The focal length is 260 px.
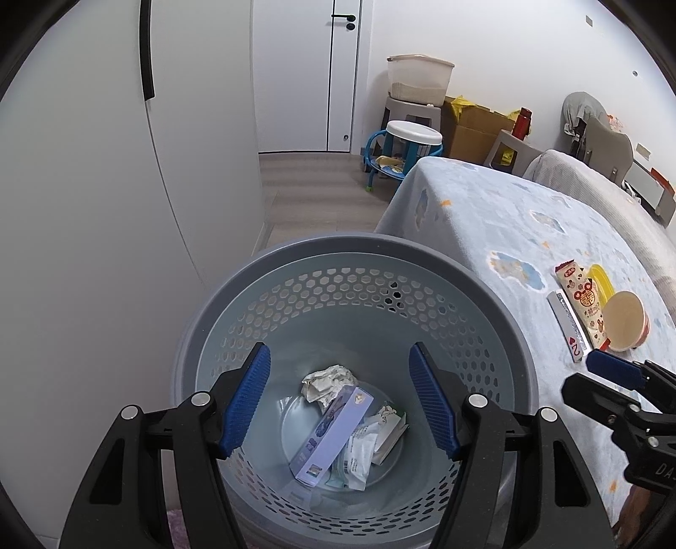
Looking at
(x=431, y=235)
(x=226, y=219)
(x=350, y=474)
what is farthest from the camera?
(x=226, y=219)

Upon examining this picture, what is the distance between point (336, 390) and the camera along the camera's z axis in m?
0.352

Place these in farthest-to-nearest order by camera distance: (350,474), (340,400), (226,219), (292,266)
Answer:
(226,219) → (340,400) → (350,474) → (292,266)

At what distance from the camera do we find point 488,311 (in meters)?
0.197

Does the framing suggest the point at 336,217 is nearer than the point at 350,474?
No

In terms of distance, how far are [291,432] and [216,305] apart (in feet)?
0.835

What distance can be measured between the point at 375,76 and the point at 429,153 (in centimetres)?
75.4

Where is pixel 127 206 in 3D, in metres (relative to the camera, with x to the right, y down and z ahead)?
(-0.272, -0.106, 0.239)

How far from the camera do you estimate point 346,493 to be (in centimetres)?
25.7

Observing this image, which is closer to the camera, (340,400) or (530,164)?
(340,400)

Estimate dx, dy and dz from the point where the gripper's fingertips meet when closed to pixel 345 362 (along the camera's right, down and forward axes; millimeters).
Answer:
(9, 75, 244)

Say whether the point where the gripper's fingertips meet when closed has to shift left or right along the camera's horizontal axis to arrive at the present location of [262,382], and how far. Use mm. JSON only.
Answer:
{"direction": "left", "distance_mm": 33}

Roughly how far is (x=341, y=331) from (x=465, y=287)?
0.538 feet

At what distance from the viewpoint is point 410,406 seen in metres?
0.343

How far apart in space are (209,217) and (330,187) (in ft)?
3.007

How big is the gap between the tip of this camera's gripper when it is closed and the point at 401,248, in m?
0.142

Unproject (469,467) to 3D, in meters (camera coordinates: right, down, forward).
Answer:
(0.033, 0.046, 0.048)

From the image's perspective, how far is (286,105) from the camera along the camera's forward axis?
1363mm

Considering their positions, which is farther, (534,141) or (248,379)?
(534,141)

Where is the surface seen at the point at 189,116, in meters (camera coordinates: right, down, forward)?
(-0.266, -0.307, 0.330)

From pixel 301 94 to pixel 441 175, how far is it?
1.436 meters

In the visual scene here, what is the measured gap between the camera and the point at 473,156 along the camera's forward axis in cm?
126.8

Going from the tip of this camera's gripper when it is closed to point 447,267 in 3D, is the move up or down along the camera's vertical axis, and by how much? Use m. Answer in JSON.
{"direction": "up", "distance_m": 0.054}

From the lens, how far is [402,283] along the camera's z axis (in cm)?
26.1

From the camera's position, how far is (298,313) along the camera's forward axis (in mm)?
280

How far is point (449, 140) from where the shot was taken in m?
1.271

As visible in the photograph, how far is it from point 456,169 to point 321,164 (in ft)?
4.048
